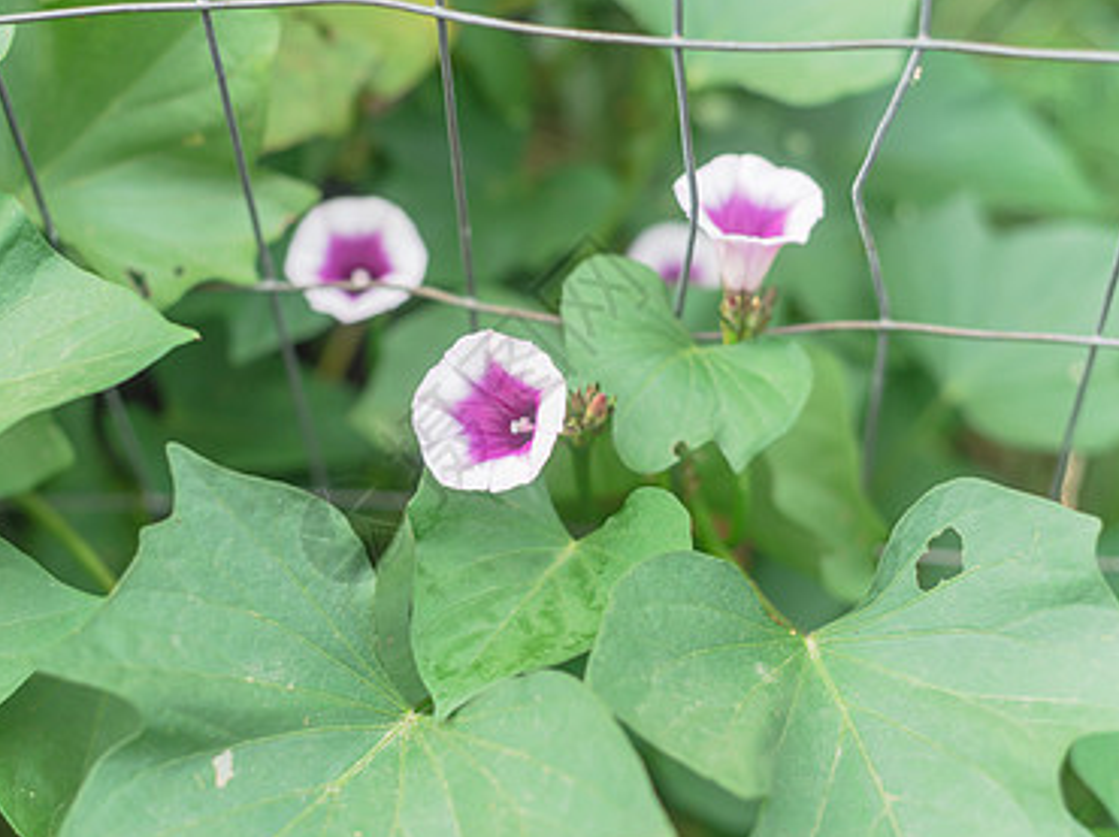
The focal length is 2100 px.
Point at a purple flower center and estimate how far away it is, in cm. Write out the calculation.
Location: (497, 415)
Endpoints: (491, 460), (503, 370)
Span in pixels = √((503 − 491)² + (460 − 370)²) = 91 px
Physical span ≈ 2.6 cm
Distance from the camera = focal length × physical span / span in pixels = 2100 × 2.6 / 91 = 60.0 cm
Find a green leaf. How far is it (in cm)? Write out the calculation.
Location: (518, 581)
Endpoints: (412, 630), (681, 506)
Span in pixels = √((681 − 412)² + (630 − 506)²) = 296 px
Physical span ≈ 8.6 cm
Distance from the camera = focal length × physical span / span in pixels = 2100 × 8.6 / 296 = 61.0 cm
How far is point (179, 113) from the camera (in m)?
0.704
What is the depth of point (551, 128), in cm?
101.8
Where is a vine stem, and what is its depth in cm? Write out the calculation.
Location: (68, 539)
Endpoints: (22, 494), (113, 587)
Span in pixels = √((113 − 22)² + (587 − 494)²) = 130 px
Physical span ≈ 4.7 cm
Distance from the camera = focal length × physical span / span in pixels = 2100 × 4.7 / 130 = 75.9 cm
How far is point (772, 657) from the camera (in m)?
0.593
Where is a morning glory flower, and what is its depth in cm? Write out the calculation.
Location: (488, 412)
Endpoints: (446, 484), (530, 342)
Span in pixels = √((530 − 446)² + (484 − 342)²) = 165 px
Physical span ≈ 4.7 cm
Distance from the camera = focal length × physical span / span in pixels = 2100 × 4.7 / 165 = 59.8 cm
